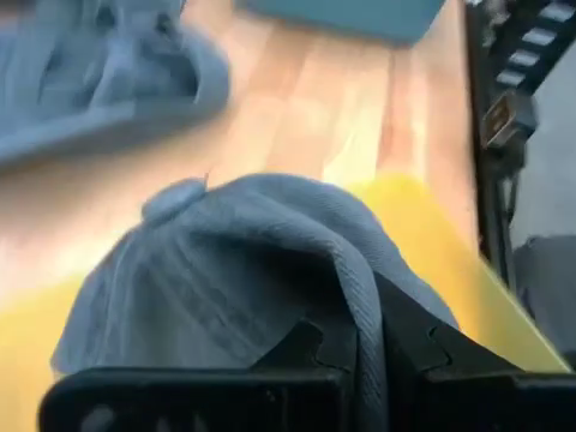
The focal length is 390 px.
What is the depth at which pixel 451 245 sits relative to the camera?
323mm

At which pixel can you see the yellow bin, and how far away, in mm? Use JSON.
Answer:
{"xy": [462, 276], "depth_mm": 307}

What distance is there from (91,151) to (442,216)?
0.985 ft

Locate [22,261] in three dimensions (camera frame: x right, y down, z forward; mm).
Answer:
(-176, 30, 264)

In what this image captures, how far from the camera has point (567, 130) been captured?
70.99 inches

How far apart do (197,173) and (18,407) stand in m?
0.191

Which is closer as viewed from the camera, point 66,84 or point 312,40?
point 66,84

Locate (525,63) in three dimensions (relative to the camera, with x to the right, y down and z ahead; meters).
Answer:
(0.467, -0.302, 0.737)

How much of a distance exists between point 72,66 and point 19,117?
0.071 m

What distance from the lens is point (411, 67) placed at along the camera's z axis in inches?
18.15

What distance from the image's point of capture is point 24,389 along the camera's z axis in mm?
223

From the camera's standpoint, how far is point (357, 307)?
2.91 inches

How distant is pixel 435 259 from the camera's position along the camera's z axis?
313 millimetres

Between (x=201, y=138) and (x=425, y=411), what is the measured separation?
0.325m

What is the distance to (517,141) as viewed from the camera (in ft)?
1.163

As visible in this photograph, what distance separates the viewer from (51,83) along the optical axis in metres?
0.335

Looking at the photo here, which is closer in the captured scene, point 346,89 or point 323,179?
point 323,179

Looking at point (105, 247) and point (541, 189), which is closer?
point (105, 247)
